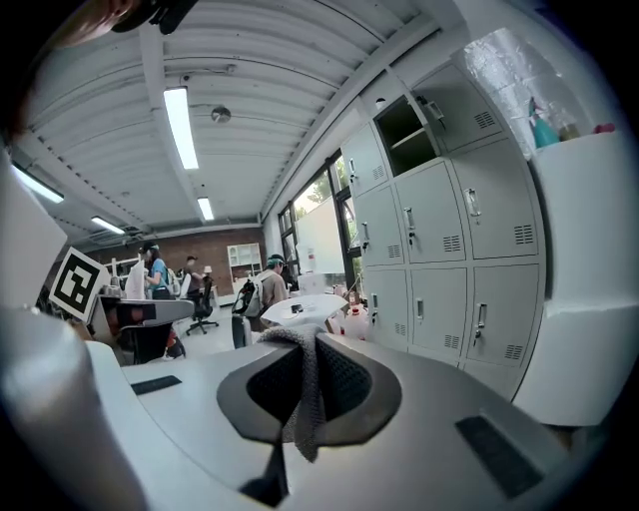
### Give me the range from the camera to the spot at pixel (310,186). Measure in m. Leave out the unit.
2.83

### What's the camera depth reading for the spot at pixel (186,184) in m? Leave out the unit.
2.01

### If you measured straight from the spot at pixel (421,211) to the spot at pixel (279,231) with a ruler, what would you get in m? Leave out the unit.
4.13

### Is the spot at pixel (279,231) nearer than 3 m to the camera or not?
nope

